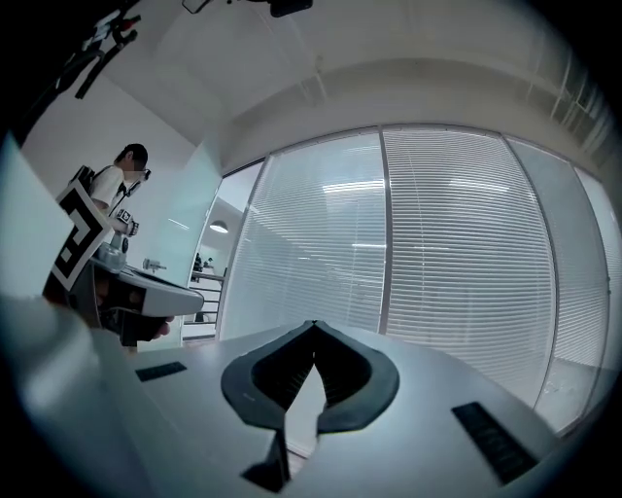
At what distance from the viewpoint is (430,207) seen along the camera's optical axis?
60.8 cm

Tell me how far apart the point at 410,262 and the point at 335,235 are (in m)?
0.397

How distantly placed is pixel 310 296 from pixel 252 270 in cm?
46.8

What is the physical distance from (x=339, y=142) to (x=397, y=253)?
0.989 metres

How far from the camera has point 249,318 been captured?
33.49 inches

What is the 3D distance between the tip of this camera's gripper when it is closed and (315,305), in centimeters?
65.8

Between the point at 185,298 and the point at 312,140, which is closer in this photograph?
the point at 185,298

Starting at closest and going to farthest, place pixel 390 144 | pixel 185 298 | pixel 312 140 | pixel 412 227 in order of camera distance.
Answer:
pixel 185 298 < pixel 412 227 < pixel 390 144 < pixel 312 140

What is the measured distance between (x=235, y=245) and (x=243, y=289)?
374 mm

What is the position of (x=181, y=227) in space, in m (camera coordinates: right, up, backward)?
(-1.596, 0.251, -1.439)

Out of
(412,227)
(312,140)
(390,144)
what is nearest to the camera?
(412,227)

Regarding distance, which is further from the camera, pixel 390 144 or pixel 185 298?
pixel 390 144

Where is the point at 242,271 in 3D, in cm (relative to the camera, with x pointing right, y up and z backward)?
(-50.3, -17.6, -100.0)

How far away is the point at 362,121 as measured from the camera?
37.49 inches

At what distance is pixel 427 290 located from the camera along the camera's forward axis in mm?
516

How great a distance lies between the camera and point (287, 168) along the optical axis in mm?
1178

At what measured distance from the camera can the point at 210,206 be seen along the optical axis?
1769mm

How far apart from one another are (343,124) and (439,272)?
1306mm

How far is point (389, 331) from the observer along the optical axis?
0.529 m

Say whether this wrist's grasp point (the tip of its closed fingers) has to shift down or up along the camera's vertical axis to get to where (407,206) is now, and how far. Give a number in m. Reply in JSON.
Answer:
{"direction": "up", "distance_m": 0.263}

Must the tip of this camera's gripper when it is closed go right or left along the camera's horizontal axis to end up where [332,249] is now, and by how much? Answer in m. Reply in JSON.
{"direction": "right", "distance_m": 0.119}

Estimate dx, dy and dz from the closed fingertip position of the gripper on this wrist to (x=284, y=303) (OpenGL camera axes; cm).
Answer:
(-14.8, -26.4, -68.2)

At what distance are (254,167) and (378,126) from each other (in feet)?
4.660

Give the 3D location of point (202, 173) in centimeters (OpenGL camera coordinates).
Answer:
(-149.8, 101.6, -161.6)

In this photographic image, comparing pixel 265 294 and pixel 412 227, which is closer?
pixel 412 227

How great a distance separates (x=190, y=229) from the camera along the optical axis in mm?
1535

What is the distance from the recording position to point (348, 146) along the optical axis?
0.979m
